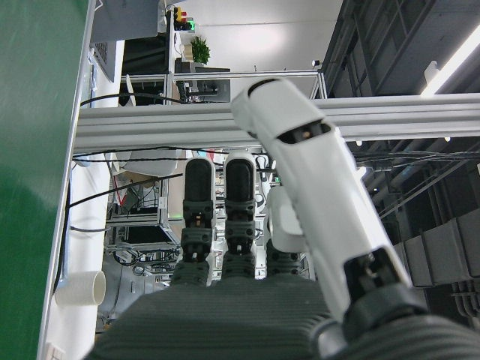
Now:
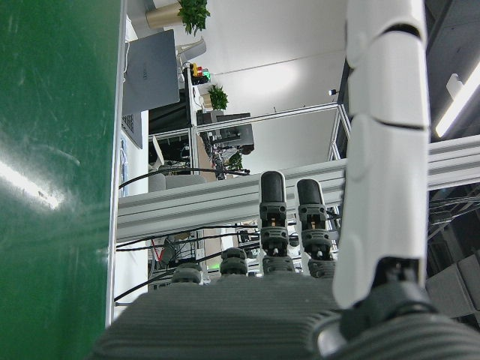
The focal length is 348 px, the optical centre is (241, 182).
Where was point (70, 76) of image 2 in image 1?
out of view
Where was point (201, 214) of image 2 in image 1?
[164, 133]
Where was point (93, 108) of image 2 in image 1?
out of view
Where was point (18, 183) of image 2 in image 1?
out of view
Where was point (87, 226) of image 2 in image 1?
[48, 108]
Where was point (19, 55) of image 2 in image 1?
out of view
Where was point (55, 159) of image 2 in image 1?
[21, 30]
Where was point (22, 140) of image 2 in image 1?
out of view
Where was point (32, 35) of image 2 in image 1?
out of view
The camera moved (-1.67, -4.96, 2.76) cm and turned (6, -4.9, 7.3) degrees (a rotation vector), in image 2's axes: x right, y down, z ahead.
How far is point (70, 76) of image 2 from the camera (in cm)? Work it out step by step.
In image 1: out of view, so can't triangulate
Estimated depth: about 30.2 cm
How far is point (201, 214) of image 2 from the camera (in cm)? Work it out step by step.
In image 1: (164, 133)
Lens distortion: small
Corrected for the turn = (164, 133) rotated by (-6, 4.9, -7.3) degrees = (192, 178)
Disparity in y = 178 - 214 = -36 px
Pixels from centre = 178 - 182 = -4 px
Depth = (focal length * move down - pixels from centre * move ahead) / disparity = (348 * (-4.96) - (-4) * 2.76) / (-36) = (-1726.08 - (-11.04)) / (-36) = -1715.04 / (-36) = 47.6 cm
